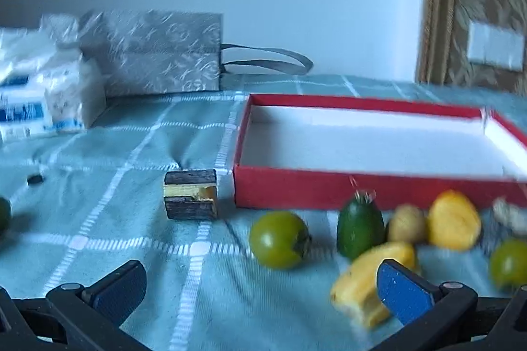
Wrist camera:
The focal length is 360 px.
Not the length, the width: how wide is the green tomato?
Approx. 0.034 metres.
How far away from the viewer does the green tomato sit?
Approx. 0.194 metres.
